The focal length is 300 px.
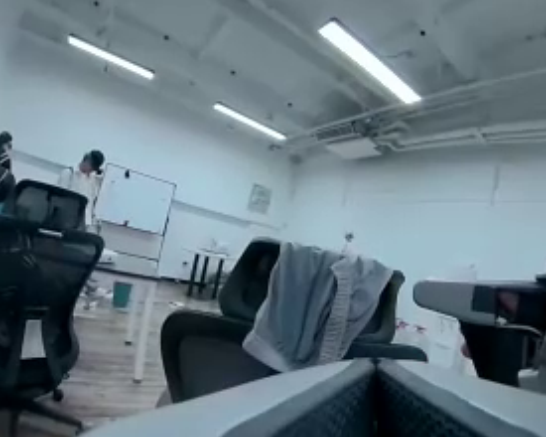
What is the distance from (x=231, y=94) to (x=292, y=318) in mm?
4932

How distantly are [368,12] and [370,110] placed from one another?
124.0cm

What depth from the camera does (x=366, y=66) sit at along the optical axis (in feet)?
8.035

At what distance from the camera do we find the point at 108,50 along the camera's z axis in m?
3.863

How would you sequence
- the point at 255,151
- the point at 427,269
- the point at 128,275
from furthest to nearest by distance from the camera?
the point at 255,151, the point at 427,269, the point at 128,275

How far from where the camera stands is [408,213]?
3.825m

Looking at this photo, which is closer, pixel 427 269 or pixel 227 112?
pixel 427 269

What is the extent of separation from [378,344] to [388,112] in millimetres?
3914

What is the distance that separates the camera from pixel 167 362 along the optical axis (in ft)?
1.875

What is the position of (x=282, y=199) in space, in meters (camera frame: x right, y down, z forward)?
(0.193, -0.386, 6.220)

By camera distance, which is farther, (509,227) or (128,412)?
(509,227)

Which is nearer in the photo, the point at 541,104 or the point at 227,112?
the point at 541,104

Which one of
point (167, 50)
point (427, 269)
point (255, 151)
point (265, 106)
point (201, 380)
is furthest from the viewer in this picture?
point (255, 151)

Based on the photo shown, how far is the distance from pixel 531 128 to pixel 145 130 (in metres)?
5.483

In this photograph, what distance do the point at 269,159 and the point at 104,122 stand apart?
298.9 centimetres

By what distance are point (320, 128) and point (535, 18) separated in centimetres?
313.8

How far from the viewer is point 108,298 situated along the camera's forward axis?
403.8cm

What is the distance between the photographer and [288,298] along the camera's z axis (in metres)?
0.432

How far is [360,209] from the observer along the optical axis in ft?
15.107

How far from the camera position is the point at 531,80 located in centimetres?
228.6

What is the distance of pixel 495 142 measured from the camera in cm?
263.1

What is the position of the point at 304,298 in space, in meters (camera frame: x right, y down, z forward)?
(0.043, 0.116, 0.426)

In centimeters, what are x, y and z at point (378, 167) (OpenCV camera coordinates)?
(164.3, -81.7, 450.1)
